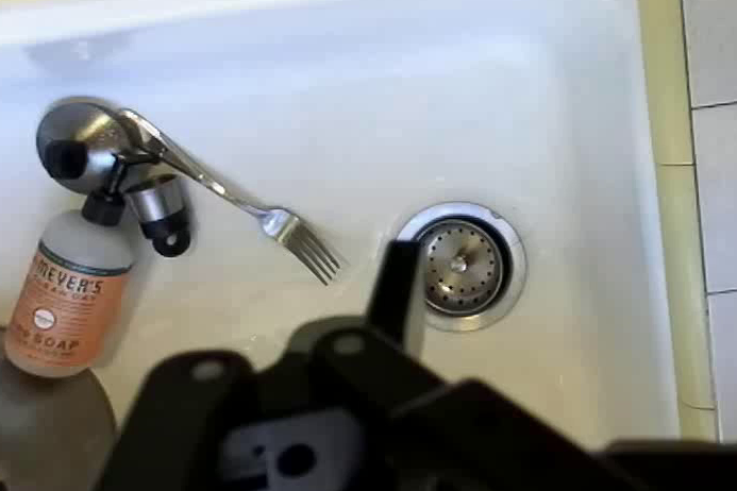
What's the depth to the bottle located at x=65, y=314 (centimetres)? 57.8 cm
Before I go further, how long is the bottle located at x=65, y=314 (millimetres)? 153 mm
